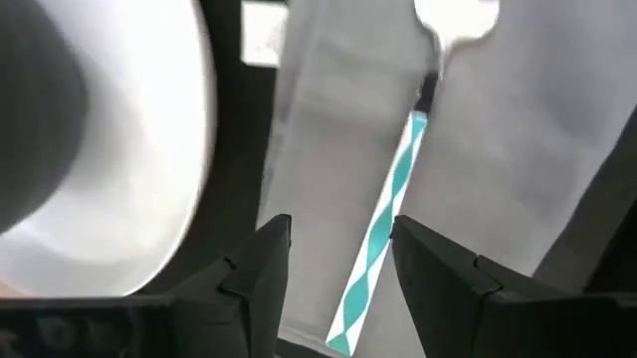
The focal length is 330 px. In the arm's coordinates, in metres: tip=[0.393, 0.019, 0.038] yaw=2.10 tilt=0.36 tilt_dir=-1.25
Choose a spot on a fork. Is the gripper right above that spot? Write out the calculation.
Fork: at (392, 199)
Spot straight below the gripper: (373, 195)
Error right in the picture ≈ 0.009 m
Error up in the picture ≈ -0.001 m
Picture right, in the arm's axes = (cos(yaw), sin(yaw)) = (cos(2.10), sin(2.10)) = (-0.505, 0.863)
Picture up, in the arm's axes = (-sin(yaw), cos(yaw)) = (-0.863, -0.505)
Move = error right * picture right + error up * picture up = 0.009 * (-0.505, 0.863) + (-0.001) * (-0.863, -0.505) = (-0.004, 0.008) m
New position = tip + move = (0.393, 0.019) + (-0.004, 0.008) = (0.389, 0.027) m
Distance to move = sqrt((-0.004)^2 + 0.008^2) = 0.009 m
Lined up (within 0.02 m)? 0.009 < 0.02, so yes
